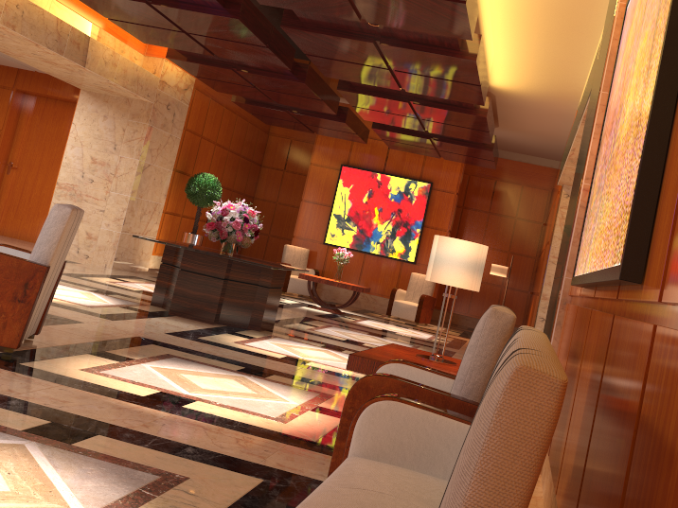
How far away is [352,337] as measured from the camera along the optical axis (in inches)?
437

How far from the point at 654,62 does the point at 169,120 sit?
12719 millimetres

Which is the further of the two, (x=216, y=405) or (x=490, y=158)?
(x=490, y=158)

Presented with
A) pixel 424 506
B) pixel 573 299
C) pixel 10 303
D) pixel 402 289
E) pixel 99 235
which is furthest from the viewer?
pixel 402 289

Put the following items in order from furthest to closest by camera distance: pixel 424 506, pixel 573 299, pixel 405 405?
pixel 573 299
pixel 405 405
pixel 424 506

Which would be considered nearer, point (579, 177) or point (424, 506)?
point (424, 506)

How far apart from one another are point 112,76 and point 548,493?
979cm

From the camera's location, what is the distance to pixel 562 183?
1210 cm

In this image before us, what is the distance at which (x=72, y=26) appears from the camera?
11.0m

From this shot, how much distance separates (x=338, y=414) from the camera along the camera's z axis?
5.66m

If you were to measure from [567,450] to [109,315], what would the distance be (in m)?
5.75

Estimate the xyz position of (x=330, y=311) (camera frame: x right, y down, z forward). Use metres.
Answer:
(-0.13, 0.98, 14.64)

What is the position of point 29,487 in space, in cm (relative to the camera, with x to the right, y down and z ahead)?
(-109, 82, 313)

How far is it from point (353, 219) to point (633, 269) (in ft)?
51.0

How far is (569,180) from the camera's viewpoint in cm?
1167

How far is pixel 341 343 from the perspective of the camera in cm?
1001

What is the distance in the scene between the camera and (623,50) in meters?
3.67

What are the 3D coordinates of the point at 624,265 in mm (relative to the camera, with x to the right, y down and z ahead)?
(724, 30, 2099)

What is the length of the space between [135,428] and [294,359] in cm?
368

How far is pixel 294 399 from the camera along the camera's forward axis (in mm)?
5859

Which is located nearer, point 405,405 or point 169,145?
point 405,405

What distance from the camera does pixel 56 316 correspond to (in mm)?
7344

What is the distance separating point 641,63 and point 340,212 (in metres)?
15.0
